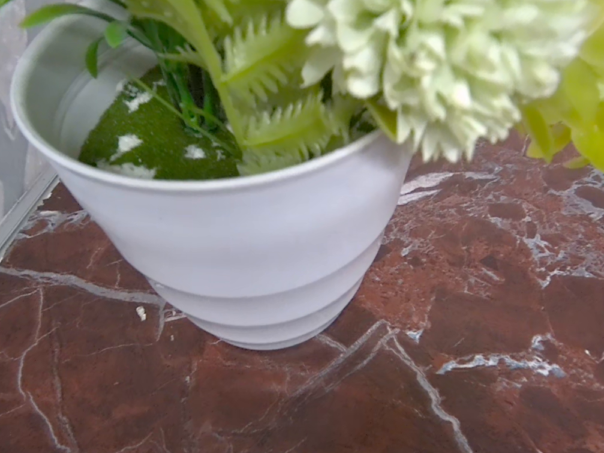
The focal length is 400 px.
<question>Quick one: depth of the spot at pixel x=219, y=3 in millimetres? Tell me briefly.</question>
<answer>Roughly 82 mm.</answer>
<question>Estimate the distance from the camera to the spot at pixel x=167, y=421. Use millimetres. Answer in a sentence.</question>
<answer>The camera is 169 mm from the spot at pixel x=167, y=421.</answer>
<question>Compare the depth of the spot at pixel x=18, y=143 and the spot at pixel x=324, y=196. Which is farther? Answer in a sentence.</question>
<answer>The farther one is the spot at pixel x=18, y=143.</answer>
<question>The spot at pixel x=124, y=156 is how far from the camera in millimetres? Tell me briefly.</question>
<answer>Looks like 146 mm.</answer>
